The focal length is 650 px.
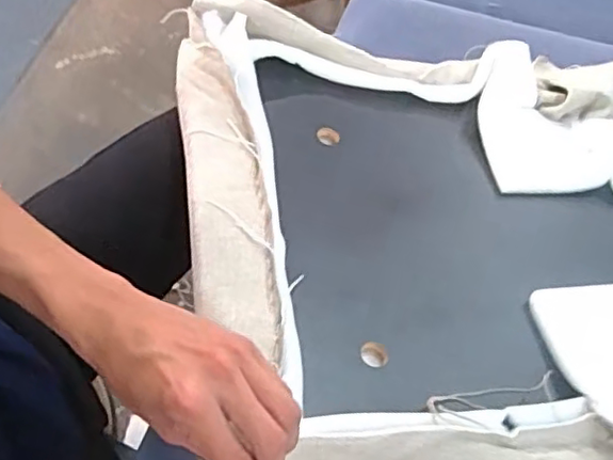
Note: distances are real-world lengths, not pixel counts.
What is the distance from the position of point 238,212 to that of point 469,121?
0.271 metres

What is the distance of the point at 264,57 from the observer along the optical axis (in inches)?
24.51

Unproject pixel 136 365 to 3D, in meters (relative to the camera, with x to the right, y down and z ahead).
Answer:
(-0.090, 0.073, 0.341)

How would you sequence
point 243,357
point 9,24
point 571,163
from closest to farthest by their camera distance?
point 243,357
point 571,163
point 9,24

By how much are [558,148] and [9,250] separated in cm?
50.9

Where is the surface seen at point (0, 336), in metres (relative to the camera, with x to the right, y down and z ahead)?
(-0.221, 0.078, 0.465)

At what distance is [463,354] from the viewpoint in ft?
1.604

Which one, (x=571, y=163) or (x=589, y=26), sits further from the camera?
(x=589, y=26)

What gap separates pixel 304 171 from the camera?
570 millimetres

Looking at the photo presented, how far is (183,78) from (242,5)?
8.6 cm

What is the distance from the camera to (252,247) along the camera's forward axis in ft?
1.632

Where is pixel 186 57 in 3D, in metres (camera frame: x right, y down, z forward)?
(-0.108, -0.152, 0.607)

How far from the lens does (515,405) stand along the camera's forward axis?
0.451 m

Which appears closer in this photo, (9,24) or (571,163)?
(571,163)

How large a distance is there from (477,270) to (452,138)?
151 millimetres

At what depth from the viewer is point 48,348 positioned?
0.498 m

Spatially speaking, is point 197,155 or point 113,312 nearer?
point 113,312

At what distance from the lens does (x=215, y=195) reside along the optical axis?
520mm

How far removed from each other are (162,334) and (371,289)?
0.652 feet

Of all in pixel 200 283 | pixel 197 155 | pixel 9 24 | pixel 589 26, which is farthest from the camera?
pixel 9 24

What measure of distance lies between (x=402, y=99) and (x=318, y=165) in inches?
5.23

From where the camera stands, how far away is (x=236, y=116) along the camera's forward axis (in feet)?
1.871

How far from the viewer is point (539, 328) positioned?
0.506 metres
